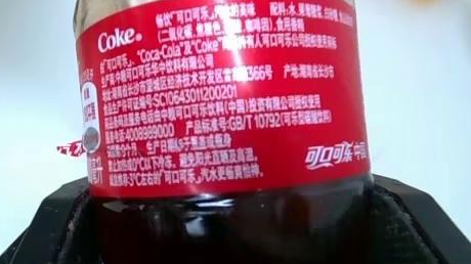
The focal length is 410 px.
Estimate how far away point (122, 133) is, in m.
0.07
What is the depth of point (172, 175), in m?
0.07
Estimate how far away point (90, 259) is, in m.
0.08
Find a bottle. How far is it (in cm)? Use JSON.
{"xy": [230, 177], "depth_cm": 6.4}
